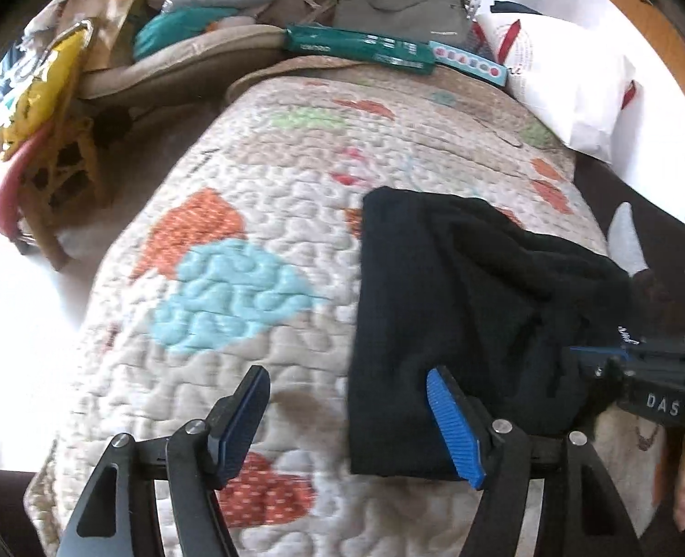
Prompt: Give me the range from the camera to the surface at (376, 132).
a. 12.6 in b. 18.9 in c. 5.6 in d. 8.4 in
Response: a.

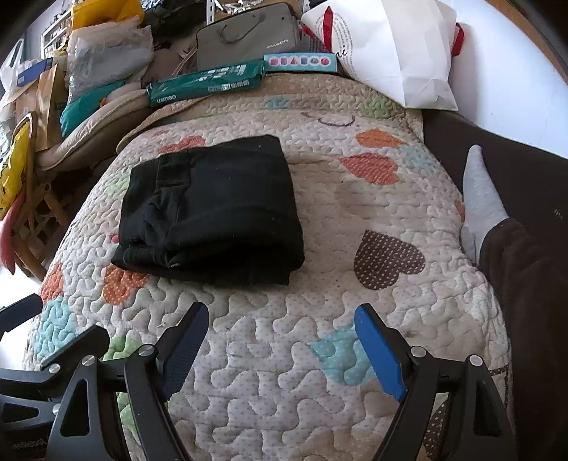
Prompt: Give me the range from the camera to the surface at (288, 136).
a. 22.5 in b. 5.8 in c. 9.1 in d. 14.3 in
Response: d.

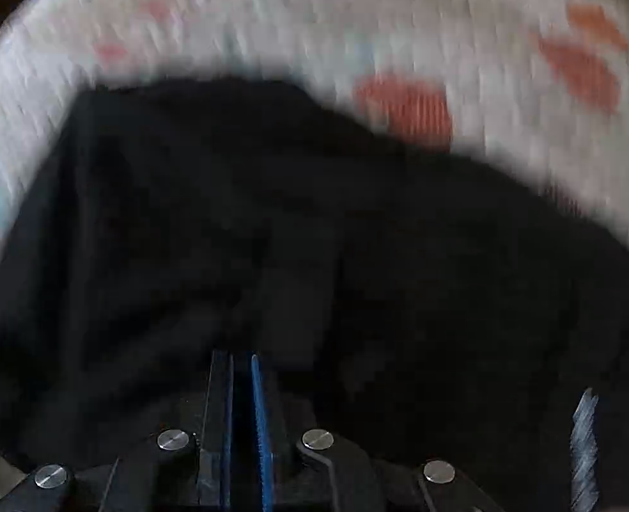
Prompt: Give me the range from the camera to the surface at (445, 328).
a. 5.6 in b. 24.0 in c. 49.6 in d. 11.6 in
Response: a.

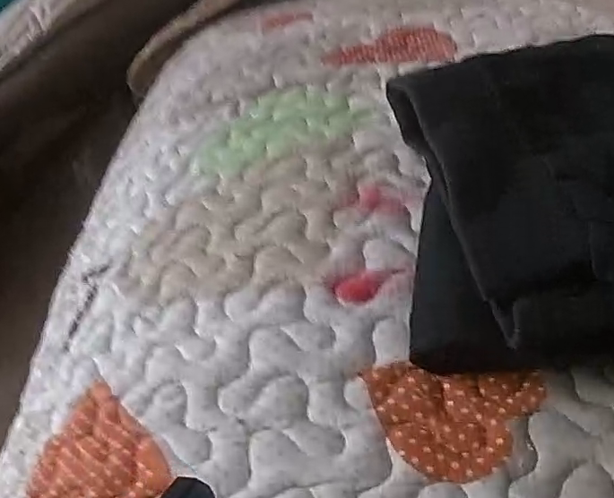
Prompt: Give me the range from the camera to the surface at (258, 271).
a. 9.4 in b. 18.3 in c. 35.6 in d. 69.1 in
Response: a.

